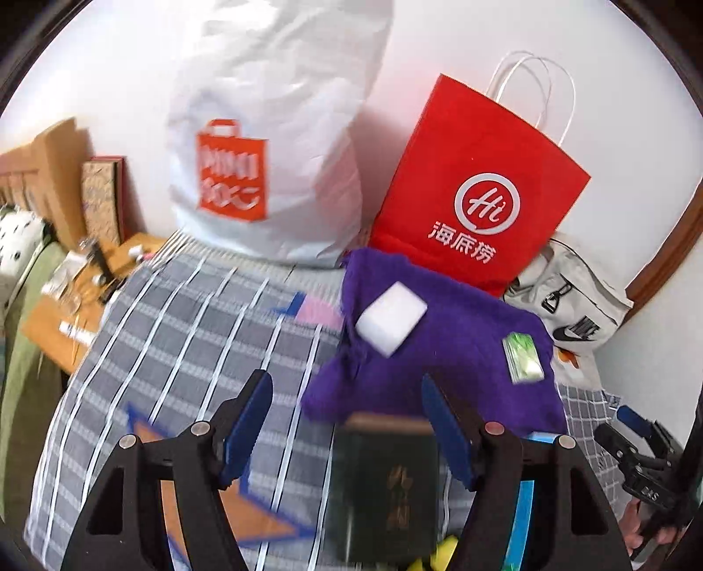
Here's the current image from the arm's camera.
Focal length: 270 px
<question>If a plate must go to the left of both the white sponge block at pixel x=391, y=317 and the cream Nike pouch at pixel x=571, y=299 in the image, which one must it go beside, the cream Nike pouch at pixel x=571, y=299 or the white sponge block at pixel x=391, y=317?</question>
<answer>the white sponge block</answer>
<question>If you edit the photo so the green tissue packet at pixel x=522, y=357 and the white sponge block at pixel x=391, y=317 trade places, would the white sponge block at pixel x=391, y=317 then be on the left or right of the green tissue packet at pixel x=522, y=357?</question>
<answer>right</answer>
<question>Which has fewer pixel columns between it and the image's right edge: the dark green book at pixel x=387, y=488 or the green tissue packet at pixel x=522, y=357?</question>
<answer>the green tissue packet</answer>
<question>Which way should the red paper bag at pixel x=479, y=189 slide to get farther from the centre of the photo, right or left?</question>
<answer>right</answer>
